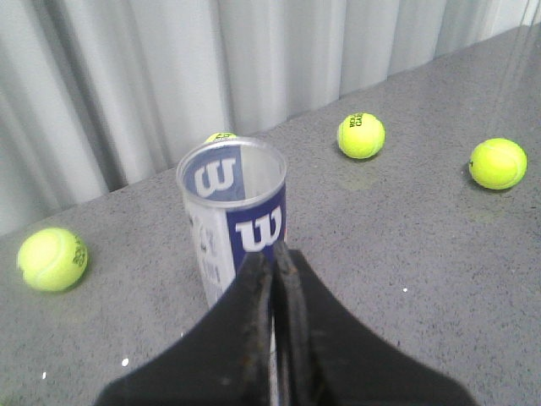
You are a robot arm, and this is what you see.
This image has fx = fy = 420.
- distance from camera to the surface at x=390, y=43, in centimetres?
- Somewhere near 75.6 cm.
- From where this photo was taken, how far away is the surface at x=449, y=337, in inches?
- 15.7 in.
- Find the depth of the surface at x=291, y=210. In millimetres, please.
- About 541 mm from the camera.
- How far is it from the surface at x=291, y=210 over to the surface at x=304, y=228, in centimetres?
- Just about 3.7 cm.
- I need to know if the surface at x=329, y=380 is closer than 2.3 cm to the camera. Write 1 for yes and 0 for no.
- 0
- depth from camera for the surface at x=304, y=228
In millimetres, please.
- I'd say 516 mm.
